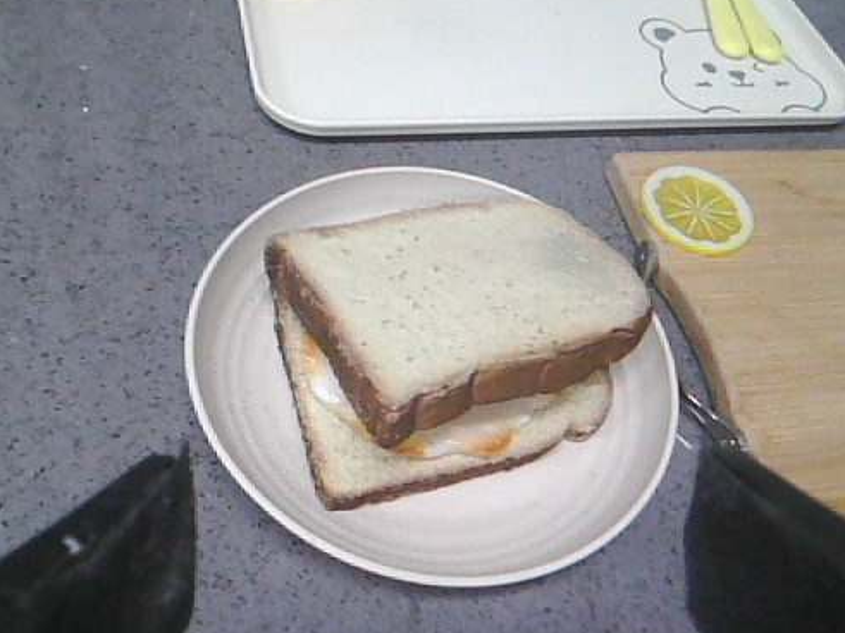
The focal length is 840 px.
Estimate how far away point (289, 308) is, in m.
0.343
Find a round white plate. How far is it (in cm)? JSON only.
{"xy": [233, 365], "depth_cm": 33.7}
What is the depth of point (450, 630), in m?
0.297
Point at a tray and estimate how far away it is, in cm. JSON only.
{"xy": [489, 54], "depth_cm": 50.6}
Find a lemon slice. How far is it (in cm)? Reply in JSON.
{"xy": [696, 210], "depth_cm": 43.1}
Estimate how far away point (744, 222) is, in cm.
43.9
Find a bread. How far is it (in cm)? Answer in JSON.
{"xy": [455, 301], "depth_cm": 32.0}
